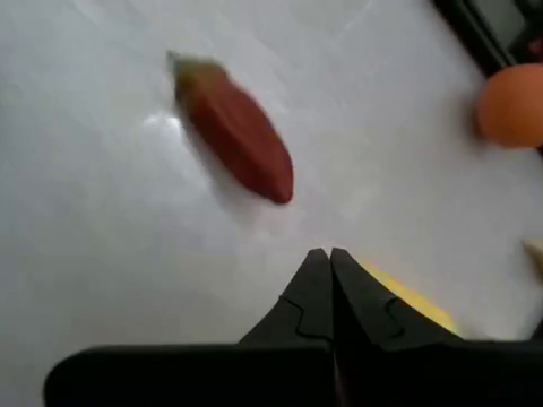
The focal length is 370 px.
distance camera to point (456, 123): 13.4in
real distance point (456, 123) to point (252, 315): 10.1in
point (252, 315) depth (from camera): 10.9in
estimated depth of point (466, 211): 13.3in
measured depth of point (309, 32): 12.0in
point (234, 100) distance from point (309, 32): 4.1in
